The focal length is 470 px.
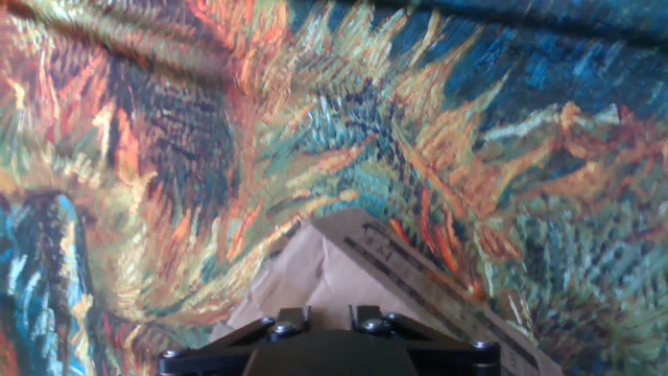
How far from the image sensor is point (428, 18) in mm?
375

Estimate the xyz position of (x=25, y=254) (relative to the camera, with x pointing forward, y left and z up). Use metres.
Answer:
(0.492, 0.324, -0.073)

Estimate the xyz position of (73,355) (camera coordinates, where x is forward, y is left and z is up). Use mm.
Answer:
(484, 269, -176)

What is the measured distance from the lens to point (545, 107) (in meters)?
0.36

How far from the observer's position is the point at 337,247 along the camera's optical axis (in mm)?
261

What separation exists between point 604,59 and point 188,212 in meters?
0.37

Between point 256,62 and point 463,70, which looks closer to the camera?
point 463,70

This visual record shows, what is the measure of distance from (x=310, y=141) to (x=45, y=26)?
0.29 m

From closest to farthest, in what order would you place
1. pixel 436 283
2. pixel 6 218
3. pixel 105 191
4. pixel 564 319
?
1. pixel 436 283
2. pixel 564 319
3. pixel 105 191
4. pixel 6 218

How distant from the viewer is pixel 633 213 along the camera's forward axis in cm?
34.9

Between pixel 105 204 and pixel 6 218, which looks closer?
pixel 105 204

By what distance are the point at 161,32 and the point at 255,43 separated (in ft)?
0.30

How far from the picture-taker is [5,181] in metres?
0.49

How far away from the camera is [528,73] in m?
0.36

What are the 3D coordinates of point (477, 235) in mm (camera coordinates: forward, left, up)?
(377, -112, -41)

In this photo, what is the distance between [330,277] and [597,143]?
232mm

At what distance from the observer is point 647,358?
1.147 feet

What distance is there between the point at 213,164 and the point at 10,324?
296 mm

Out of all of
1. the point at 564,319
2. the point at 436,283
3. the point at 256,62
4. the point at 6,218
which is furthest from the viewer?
the point at 6,218

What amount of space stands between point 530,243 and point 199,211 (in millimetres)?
287

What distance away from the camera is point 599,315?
35.6cm

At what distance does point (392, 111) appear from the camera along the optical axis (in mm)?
389
